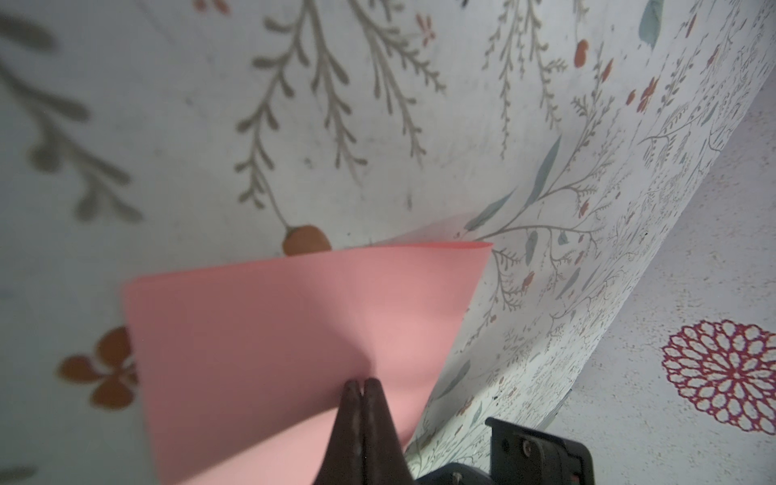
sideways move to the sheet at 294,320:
Left by 1.7 centimeters.
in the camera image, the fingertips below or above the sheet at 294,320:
Below.
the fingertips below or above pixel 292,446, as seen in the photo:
Above.
